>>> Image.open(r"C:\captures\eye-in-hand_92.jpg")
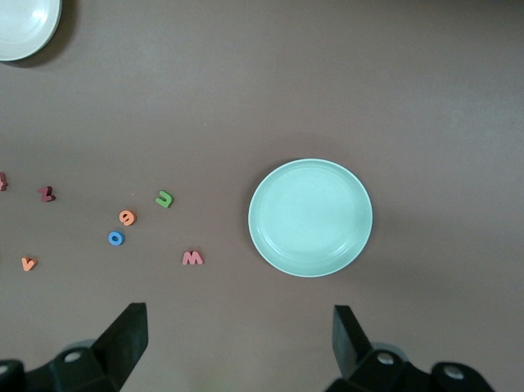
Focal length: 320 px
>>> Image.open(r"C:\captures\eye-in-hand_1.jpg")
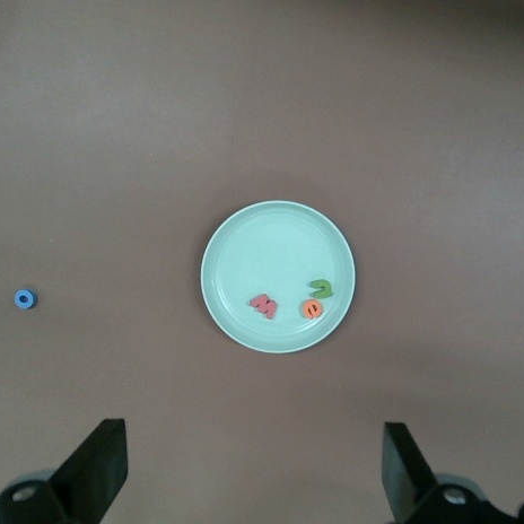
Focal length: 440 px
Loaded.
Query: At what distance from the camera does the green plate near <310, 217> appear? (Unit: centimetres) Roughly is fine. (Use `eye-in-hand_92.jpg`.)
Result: 53
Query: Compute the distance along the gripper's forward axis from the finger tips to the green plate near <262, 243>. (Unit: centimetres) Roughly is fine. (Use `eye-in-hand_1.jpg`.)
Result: 42
